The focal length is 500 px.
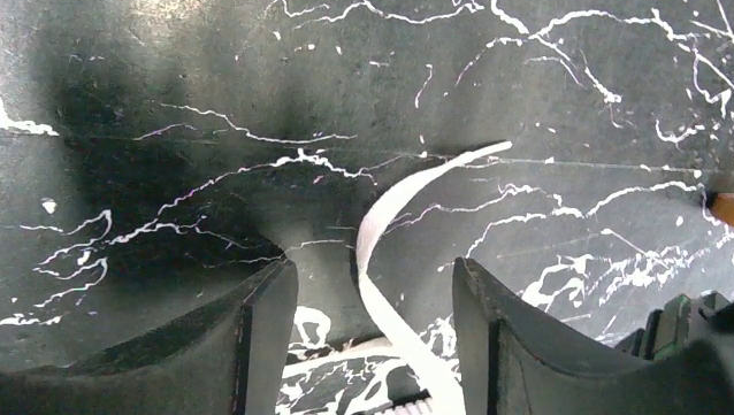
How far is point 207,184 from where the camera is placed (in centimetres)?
13.2

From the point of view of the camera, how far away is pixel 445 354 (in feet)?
0.681

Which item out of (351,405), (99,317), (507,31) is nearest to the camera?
(99,317)

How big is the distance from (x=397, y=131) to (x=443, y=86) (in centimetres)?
2.0

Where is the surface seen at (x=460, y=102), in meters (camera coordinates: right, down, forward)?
(0.030, -0.033, 0.158)

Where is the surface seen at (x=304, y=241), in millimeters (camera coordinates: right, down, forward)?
(-19, 10, 153)

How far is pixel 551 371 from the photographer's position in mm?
56

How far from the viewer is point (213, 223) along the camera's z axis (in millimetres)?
137

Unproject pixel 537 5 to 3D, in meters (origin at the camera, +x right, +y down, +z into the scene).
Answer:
(0.055, -0.065, 0.156)

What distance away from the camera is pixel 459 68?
152 millimetres

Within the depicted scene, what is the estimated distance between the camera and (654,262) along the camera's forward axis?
0.258 metres

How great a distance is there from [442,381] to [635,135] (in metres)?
0.132

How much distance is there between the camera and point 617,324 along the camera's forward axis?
0.268 m

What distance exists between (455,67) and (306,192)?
2.32 inches

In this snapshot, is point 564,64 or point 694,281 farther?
point 694,281

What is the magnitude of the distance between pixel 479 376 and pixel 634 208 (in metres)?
0.171

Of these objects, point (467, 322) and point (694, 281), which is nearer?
point (467, 322)

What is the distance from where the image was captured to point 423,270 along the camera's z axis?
18.1 centimetres

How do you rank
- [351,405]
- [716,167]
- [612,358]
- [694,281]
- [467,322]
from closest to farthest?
[612,358], [467,322], [351,405], [716,167], [694,281]

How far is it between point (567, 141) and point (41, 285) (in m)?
0.174

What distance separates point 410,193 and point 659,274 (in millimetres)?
187

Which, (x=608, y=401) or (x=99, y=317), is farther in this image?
(x=99, y=317)

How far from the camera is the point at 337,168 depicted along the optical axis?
0.484 feet
